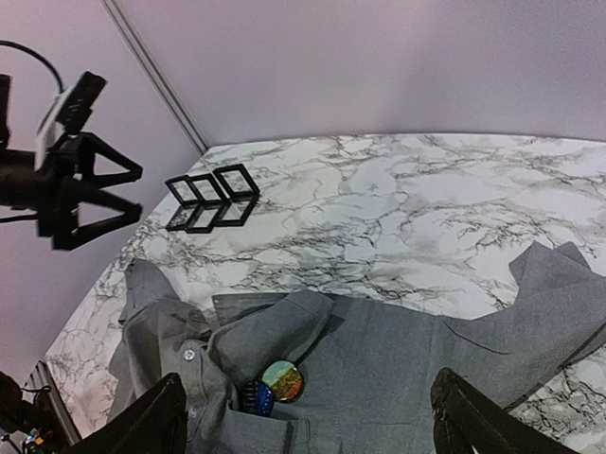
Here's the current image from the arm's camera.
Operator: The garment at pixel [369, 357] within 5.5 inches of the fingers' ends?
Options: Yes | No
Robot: No
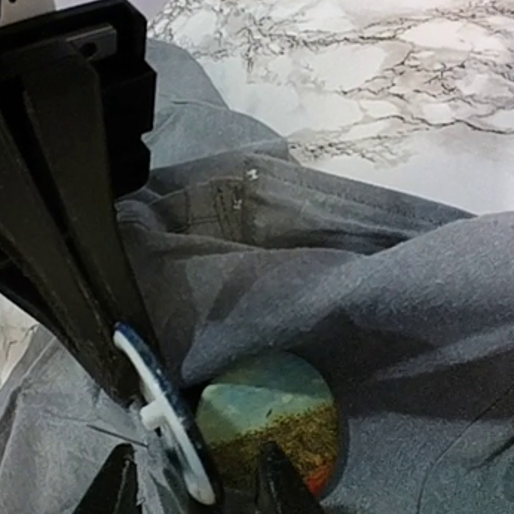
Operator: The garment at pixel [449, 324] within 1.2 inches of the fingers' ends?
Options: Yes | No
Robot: No
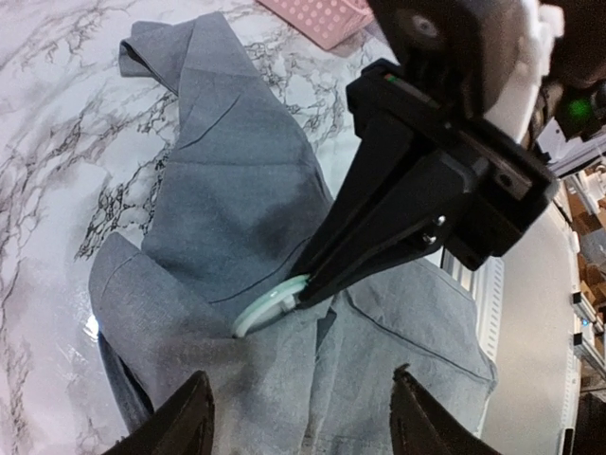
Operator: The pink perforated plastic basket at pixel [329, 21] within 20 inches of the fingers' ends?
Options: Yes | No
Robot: Yes
